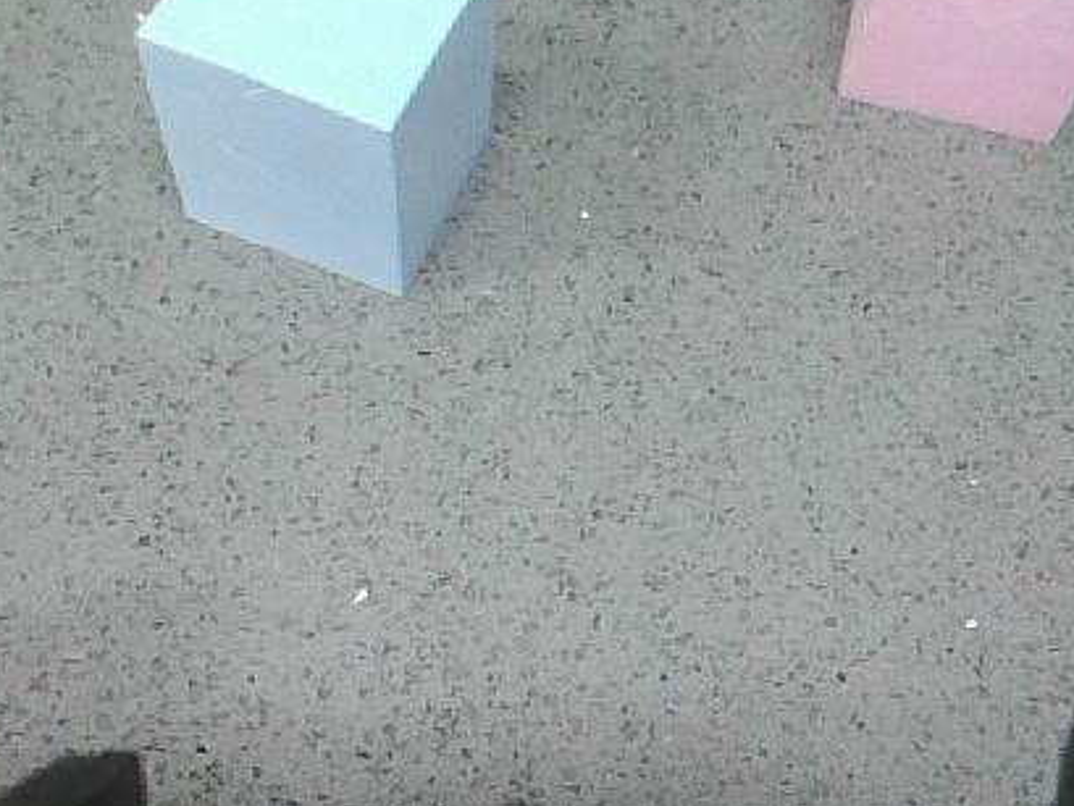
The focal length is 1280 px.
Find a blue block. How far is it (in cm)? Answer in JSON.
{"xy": [319, 90], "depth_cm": 27.5}
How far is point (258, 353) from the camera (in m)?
0.316
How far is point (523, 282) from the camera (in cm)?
33.3
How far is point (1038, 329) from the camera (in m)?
0.341
